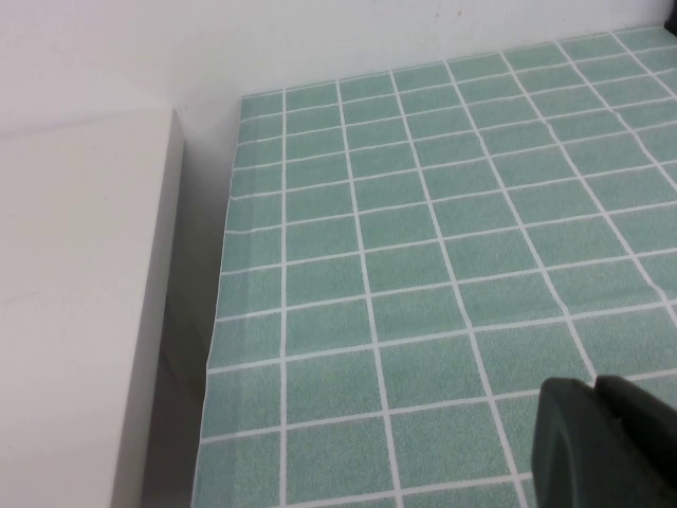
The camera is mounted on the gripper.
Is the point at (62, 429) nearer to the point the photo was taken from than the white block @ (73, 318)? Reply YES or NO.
YES
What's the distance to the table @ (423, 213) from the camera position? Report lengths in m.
0.427
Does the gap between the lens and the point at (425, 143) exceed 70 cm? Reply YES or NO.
NO
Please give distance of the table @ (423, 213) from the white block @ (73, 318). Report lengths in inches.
8.9
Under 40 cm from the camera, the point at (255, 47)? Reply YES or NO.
NO
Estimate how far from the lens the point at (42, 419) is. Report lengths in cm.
32.3
